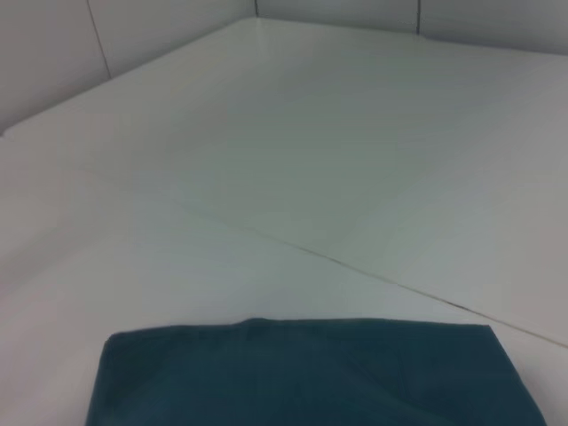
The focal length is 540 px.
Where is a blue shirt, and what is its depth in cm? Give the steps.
Position in the image: (311, 374)
Opposite edges: (98, 372), (516, 372)
Size in the image = 516 - 98 = 418 px
True size ~ 29.0 cm
Distance from the camera = focal length * true size / size in the image = 540 * 29.0 / 418 = 37.5 cm
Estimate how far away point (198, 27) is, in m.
1.073
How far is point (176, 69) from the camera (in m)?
0.959
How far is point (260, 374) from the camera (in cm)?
35.0
